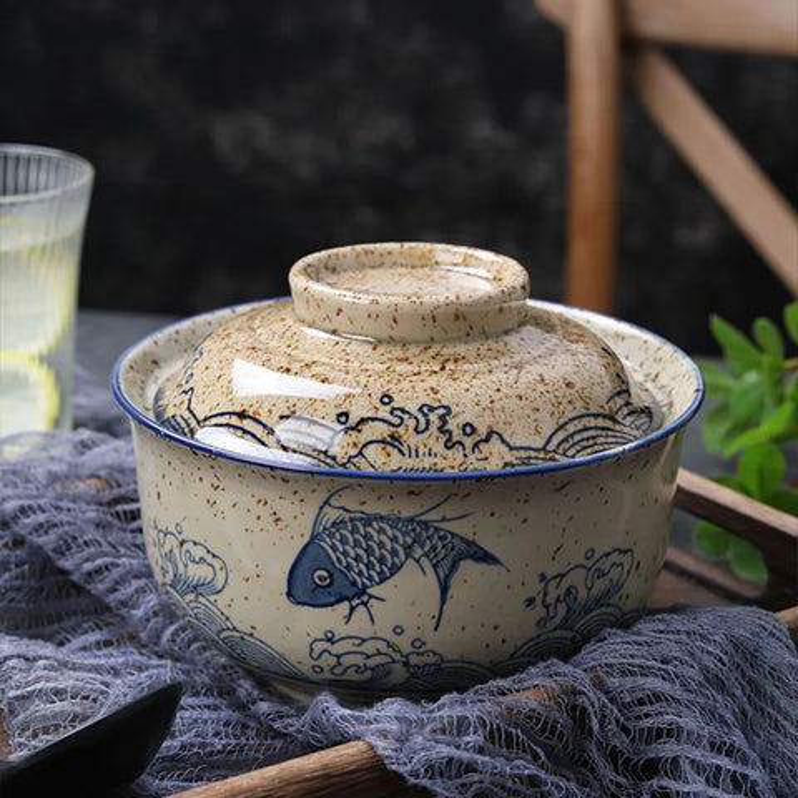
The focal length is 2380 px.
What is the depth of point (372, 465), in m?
0.64
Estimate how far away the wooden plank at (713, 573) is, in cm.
75.0
